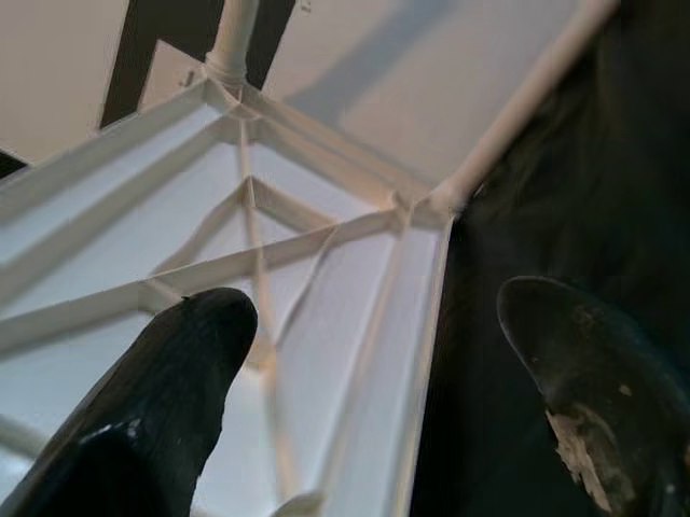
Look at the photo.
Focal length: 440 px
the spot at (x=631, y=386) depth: 0.064 m
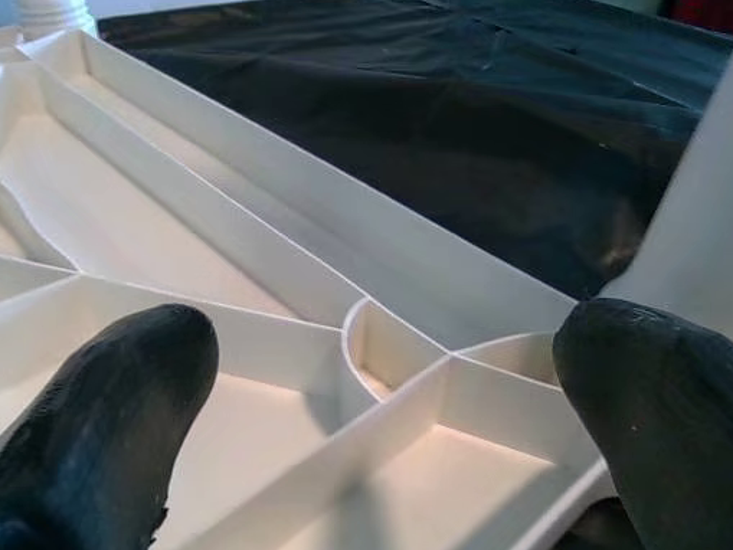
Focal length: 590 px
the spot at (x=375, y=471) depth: 0.168 m
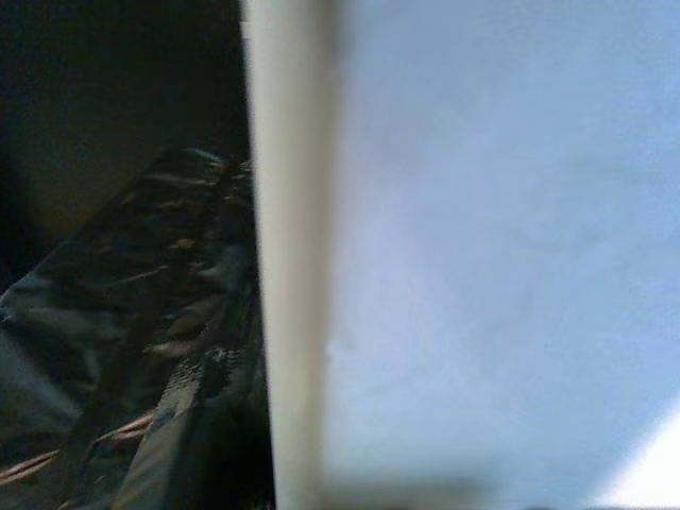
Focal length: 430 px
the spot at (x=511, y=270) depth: 0.064 m
